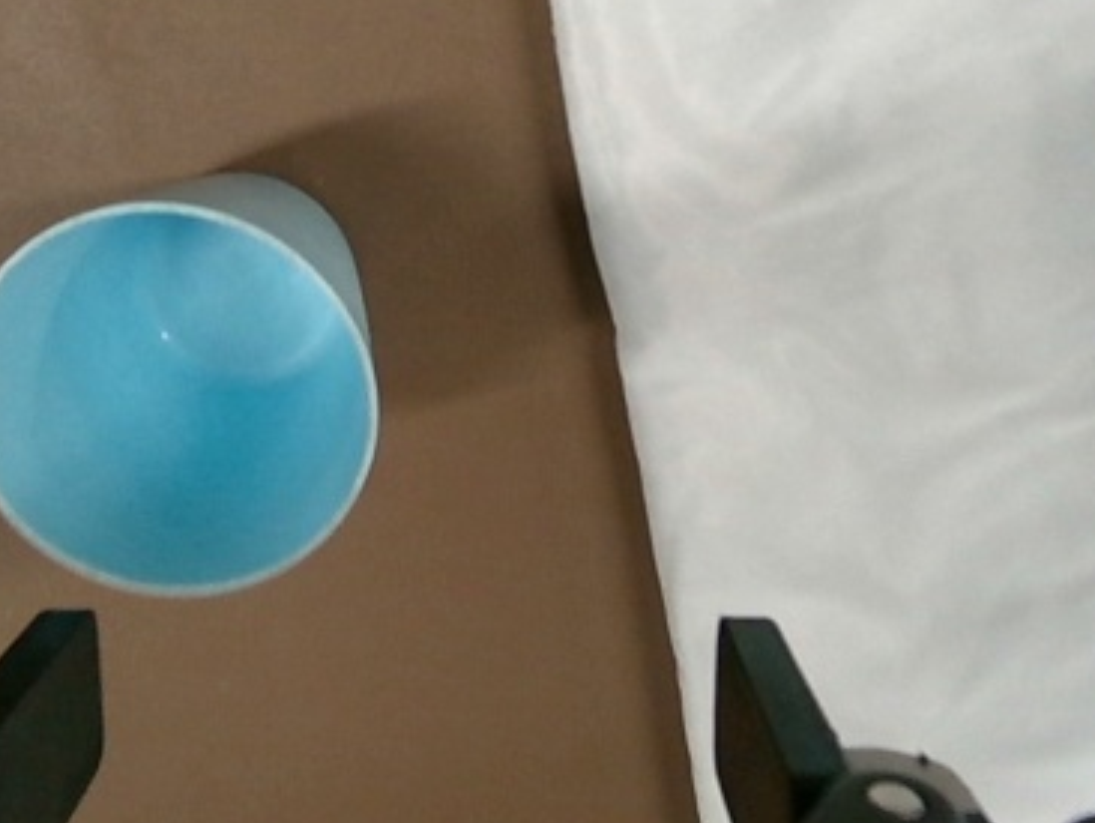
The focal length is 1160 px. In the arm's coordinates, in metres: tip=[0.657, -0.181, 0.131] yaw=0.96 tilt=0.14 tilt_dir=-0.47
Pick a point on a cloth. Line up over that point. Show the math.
Cloth: at (991, 52)
Spot straight below the gripper: (428, 383)
Gap right in the image ≈ 0.136 m
Gap up in the image ≈ 0.082 m
Image right, in the arm's axes = (cos(yaw), sin(yaw)) = (cos(0.96), sin(0.96)) = (0.574, 0.819)
Image up, in the arm's axes = (-sin(yaw), cos(yaw)) = (-0.819, 0.574)
Move = gap right · image right + gap up · image up = 0.136 · (0.574, 0.819) + 0.082 · (-0.819, 0.574) = (0.011, 0.158) m
Goal = tip + move = (0.657, -0.181) + (0.011, 0.158) = (0.668, -0.023) m
Length of the move = √(0.011² + 0.158²) = 0.158 m
Lined up already (within 0.02 m)? 0.158 ≥ 0.02, so no
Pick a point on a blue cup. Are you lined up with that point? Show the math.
Blue cup: at (166, 381)
Spot straight below the gripper: (428, 383)
Gap right in the image ≈ -0.065 m
Gap up in the image ≈ 0.006 m
Image right, in the arm's axes = (cos(yaw), sin(yaw)) = (cos(0.96), sin(0.96)) = (0.574, 0.819)
Image up, in the arm's axes = (-sin(yaw), cos(yaw)) = (-0.819, 0.574)
Move = gap right · image right + gap up · image up = -0.065 · (0.574, 0.819) + 0.006 · (-0.819, 0.574) = (-0.042, -0.050) m
Goal = tip + move = (0.657, -0.181) + (-0.042, -0.050) = (0.615, -0.231) m
Length of the move = √((-0.042)² + (-0.050)²) = 0.065 m
Lined up (within 0.02 m)? 0.065 ≥ 0.02, so no
